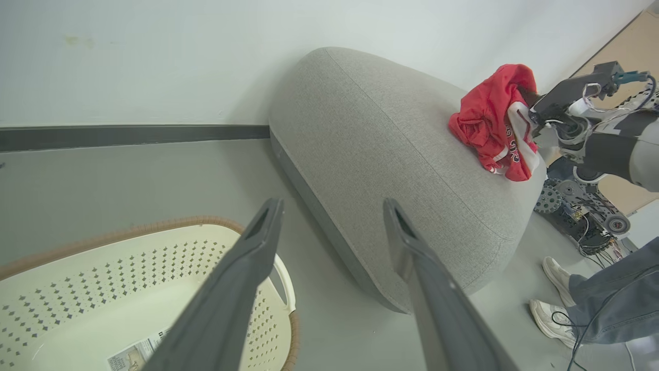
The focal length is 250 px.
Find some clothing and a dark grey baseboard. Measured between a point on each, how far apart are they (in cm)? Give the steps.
Clothing: pixel (490, 124), depth ≈ 41.2 cm
Dark grey baseboard: pixel (72, 135), depth ≈ 42.1 cm
Difference across the image ≈ 73.7 cm
Depth difference = 42.1 − 41.2 = 0.9 cm
Straight-line distance = √(difference across the image² + depth difference²) = √(73.7² + 0.9²) = 73.7 cm
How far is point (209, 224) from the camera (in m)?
0.344
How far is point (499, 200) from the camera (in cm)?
40.3
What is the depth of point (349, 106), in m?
0.446
